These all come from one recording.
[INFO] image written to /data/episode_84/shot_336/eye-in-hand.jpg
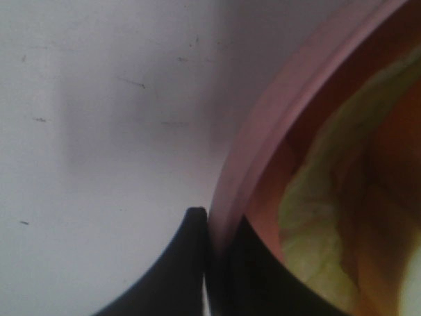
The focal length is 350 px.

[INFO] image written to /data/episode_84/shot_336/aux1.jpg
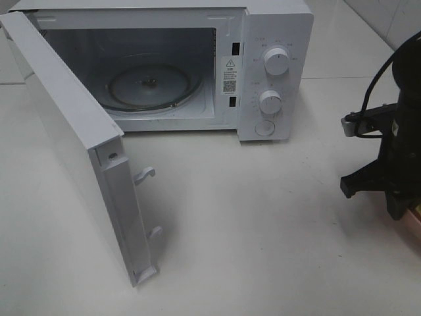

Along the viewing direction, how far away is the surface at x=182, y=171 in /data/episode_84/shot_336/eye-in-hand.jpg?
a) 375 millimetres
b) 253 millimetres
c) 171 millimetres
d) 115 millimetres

c

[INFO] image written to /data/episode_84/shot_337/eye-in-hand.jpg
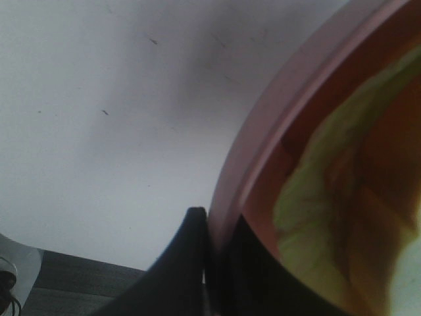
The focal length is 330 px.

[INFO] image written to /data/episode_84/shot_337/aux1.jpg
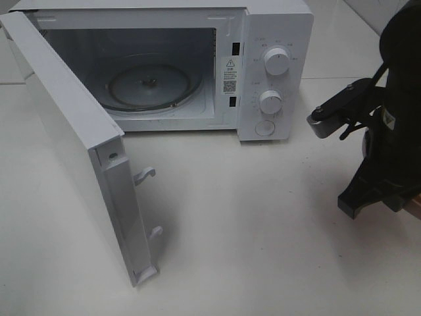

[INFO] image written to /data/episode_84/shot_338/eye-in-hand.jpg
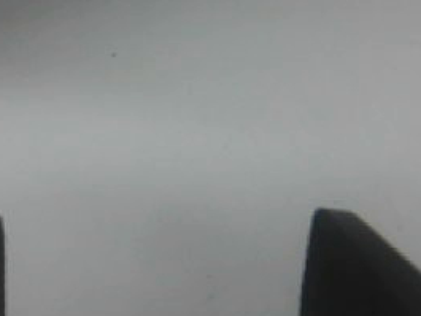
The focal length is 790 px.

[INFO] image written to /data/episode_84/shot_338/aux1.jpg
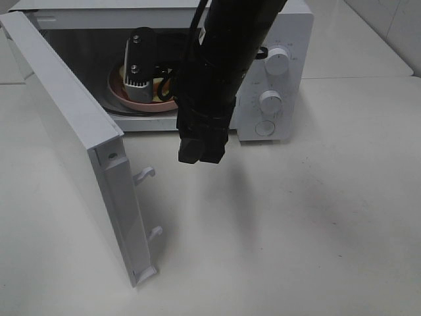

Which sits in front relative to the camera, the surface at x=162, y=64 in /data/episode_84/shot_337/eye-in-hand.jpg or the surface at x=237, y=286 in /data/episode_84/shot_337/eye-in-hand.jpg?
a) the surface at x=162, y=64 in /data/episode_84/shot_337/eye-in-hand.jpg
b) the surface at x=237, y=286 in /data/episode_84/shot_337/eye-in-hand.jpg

b

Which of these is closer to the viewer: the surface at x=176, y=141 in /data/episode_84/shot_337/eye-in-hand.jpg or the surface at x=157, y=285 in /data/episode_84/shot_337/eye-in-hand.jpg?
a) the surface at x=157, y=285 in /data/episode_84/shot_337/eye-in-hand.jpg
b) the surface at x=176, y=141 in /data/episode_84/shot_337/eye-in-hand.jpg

a

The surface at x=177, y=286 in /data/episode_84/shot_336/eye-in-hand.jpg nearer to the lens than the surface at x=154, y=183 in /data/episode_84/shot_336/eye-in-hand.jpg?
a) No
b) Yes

b

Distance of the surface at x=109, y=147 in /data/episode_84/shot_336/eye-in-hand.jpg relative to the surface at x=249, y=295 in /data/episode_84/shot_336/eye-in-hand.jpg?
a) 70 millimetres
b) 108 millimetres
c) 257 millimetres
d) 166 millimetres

b

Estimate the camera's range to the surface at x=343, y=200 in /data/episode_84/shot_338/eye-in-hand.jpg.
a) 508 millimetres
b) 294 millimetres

b

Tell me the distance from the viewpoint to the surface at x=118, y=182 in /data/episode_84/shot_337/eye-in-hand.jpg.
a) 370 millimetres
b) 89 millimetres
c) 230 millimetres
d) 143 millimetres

c

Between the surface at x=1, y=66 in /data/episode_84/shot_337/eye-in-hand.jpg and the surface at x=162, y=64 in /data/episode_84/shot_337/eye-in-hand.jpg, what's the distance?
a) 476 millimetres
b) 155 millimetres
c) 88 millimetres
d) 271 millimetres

c

